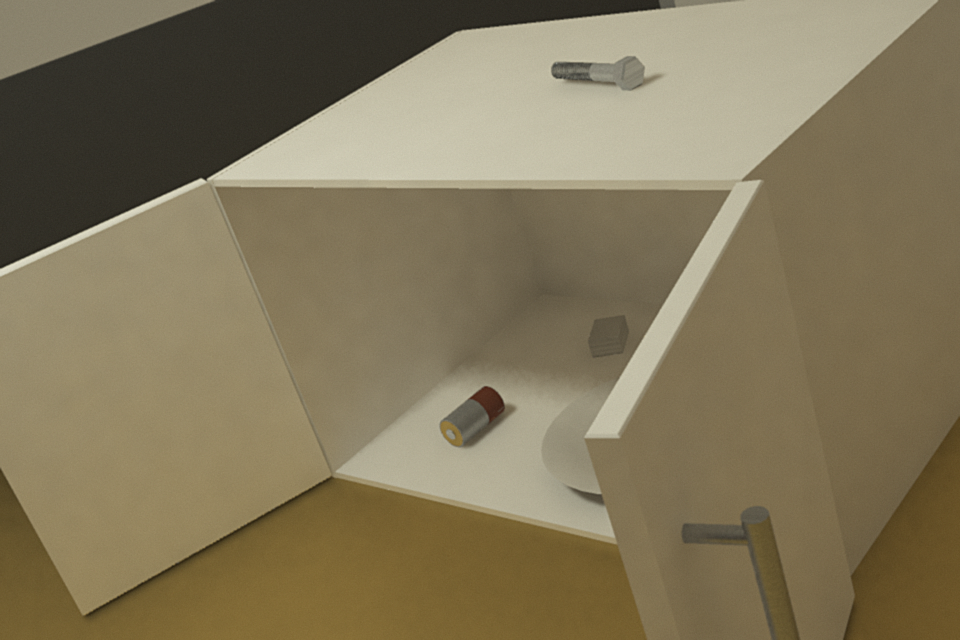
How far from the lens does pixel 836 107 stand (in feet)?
2.23

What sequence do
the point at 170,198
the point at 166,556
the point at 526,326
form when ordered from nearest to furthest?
the point at 170,198
the point at 166,556
the point at 526,326

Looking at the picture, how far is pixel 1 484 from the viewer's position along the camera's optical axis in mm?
1191

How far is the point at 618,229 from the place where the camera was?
108.6cm

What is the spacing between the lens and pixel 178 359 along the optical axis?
92.7 cm

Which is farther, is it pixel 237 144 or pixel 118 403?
pixel 237 144

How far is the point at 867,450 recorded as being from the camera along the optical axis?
0.74 m

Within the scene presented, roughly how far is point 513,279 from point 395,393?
6.84 inches

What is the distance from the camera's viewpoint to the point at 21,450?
888 mm

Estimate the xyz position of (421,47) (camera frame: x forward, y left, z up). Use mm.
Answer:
(1518, 70, 328)

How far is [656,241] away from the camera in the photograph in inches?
41.97

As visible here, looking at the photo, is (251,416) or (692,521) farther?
(251,416)

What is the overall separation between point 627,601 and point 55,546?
424 millimetres

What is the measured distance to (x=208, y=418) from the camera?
0.95 meters

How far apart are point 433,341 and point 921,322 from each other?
0.44m

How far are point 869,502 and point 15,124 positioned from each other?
104.8 centimetres

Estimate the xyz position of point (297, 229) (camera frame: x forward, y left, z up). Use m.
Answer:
(0.965, 0.140, 0.069)
